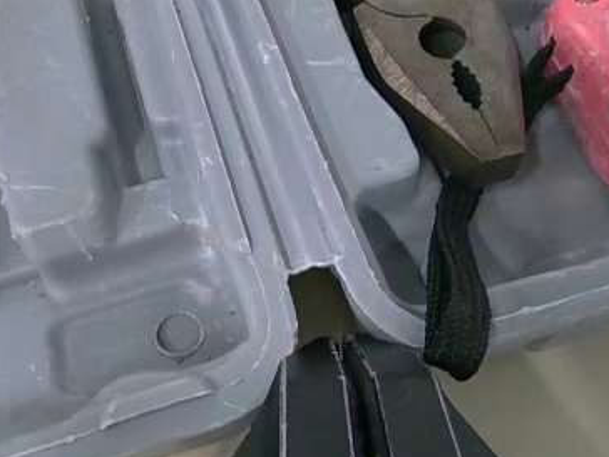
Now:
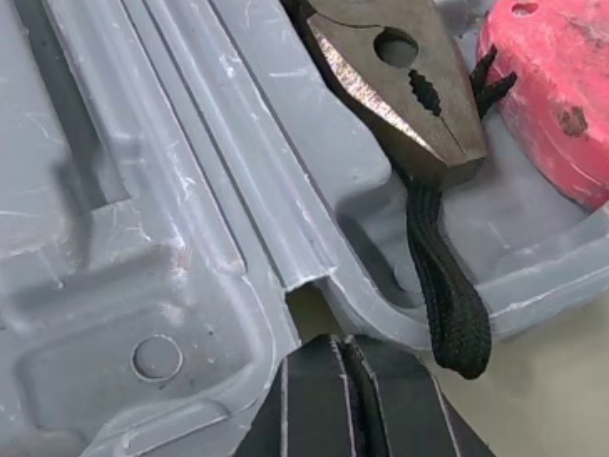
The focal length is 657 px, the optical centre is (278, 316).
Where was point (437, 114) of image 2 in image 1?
[476, 107]
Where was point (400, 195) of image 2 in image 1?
[434, 189]
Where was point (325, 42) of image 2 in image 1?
[368, 32]
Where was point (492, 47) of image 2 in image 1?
[551, 38]
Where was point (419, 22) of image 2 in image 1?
[470, 12]
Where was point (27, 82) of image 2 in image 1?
[80, 69]
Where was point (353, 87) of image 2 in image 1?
[392, 78]
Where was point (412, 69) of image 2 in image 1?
[456, 60]
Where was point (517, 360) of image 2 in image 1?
[546, 369]
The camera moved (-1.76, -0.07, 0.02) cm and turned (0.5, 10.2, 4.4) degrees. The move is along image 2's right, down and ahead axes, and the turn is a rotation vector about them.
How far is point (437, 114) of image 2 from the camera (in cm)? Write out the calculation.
Same point in image 1: (476, 107)
Lens distortion: small
Without the rotation = (476, 107) rotated by (-0.5, -10.2, -4.4) degrees = (338, 111)
Disparity in x = 338 - 437 = -99 px
Pixels from centre = 338 - 278 = 60 px
Depth = (focal length * move right - pixels from centre * move ahead) / disparity = (657 * (-1.76) - 60 * 0.02) / (-99) = (-1156.32 - 1.2) / (-99) = -1157.52 / (-99) = 11.7 cm
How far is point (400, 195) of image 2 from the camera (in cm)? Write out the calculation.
Same point in image 1: (434, 189)
Lens distortion: small
Without the rotation = (434, 189) rotated by (-0.5, -10.2, -4.4) degrees = (305, 191)
Disparity in x = 305 - 400 = -95 px
Pixels from centre = 305 - 278 = 27 px
Depth = (focal length * move right - pixels from centre * move ahead) / disparity = (657 * (-1.76) - 27 * 0.02) / (-95) = (-1156.32 - 0.54) / (-95) = -1156.86 / (-95) = 12.2 cm
